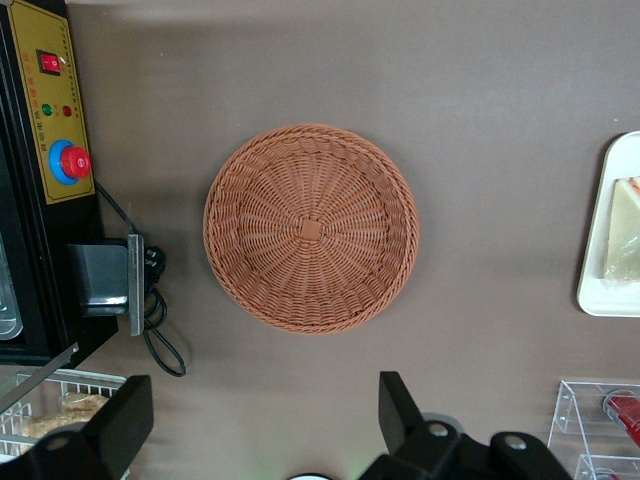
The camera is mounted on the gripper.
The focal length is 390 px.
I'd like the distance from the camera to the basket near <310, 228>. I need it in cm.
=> 56.8
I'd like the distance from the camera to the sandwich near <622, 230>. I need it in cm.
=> 54.7
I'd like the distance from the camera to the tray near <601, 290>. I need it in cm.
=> 57.5
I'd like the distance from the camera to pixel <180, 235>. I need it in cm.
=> 59.9
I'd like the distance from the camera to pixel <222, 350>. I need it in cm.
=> 65.1
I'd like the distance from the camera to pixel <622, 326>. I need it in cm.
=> 59.1
